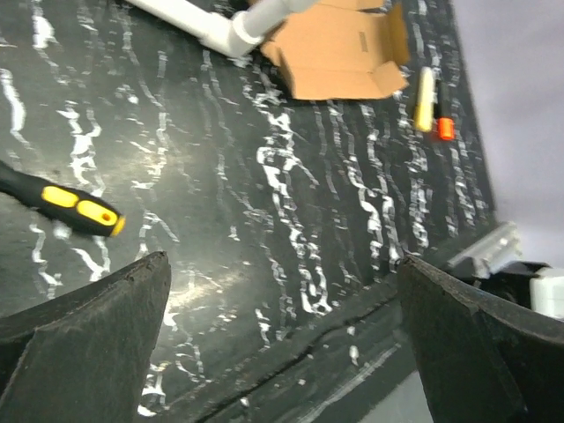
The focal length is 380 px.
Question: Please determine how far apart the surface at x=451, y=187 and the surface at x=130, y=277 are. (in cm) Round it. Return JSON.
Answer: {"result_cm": 66}

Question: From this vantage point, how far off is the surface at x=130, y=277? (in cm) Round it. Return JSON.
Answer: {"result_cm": 11}

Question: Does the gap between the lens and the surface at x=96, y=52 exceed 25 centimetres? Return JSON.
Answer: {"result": true}

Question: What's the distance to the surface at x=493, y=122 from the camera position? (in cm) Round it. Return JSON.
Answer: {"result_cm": 76}

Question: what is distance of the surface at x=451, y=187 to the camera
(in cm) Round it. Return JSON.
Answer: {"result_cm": 68}

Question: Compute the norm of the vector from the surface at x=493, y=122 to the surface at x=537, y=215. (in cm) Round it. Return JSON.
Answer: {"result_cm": 21}

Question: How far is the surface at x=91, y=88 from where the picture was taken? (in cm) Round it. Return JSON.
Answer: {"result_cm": 34}

